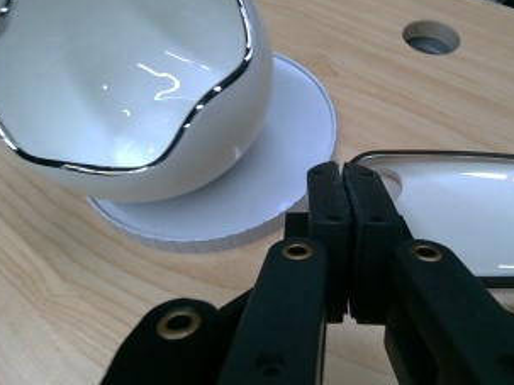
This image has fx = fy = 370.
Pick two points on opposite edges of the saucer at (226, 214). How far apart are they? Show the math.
Actual span ≈ 14.9 cm
Opposite edges: (145, 243), (330, 100)
Span in pixels = √((330 − 145)² + (243 − 100)²) = 234 px
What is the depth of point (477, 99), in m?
0.281
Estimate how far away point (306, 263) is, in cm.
7.0
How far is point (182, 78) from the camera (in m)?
0.230
